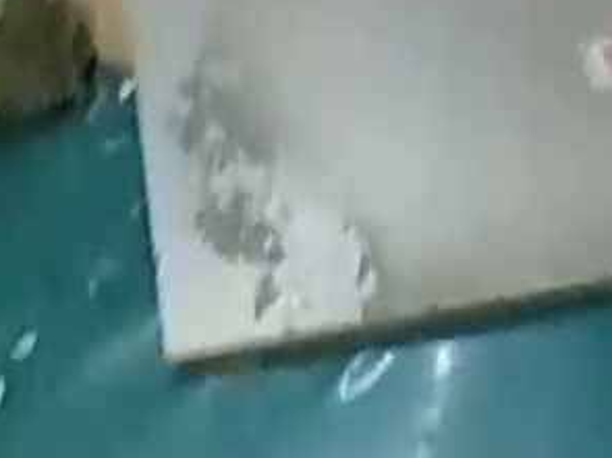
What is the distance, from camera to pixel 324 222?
47.2 cm

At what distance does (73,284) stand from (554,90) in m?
0.177

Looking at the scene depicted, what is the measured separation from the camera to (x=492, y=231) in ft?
1.547

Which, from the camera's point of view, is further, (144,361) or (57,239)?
(57,239)

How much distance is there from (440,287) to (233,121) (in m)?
0.104

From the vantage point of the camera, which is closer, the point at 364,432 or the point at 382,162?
the point at 364,432

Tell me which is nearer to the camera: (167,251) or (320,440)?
(320,440)

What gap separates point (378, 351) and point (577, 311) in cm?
6.4

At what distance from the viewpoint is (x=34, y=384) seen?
0.455m

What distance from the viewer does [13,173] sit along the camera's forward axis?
0.536 m

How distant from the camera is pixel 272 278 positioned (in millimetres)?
459

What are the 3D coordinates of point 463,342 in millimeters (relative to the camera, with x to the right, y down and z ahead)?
(49, 35, 451)

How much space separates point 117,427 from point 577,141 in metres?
0.180

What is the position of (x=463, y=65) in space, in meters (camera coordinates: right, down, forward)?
(0.055, -0.057, 0.504)

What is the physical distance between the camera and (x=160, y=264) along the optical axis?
1.554 feet

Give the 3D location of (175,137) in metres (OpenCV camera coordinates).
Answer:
(-0.045, -0.032, 0.510)

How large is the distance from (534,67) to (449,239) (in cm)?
8.4

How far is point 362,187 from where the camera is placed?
0.475m

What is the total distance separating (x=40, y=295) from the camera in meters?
0.480

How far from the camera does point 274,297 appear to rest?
17.86 inches

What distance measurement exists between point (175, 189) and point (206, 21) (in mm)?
78
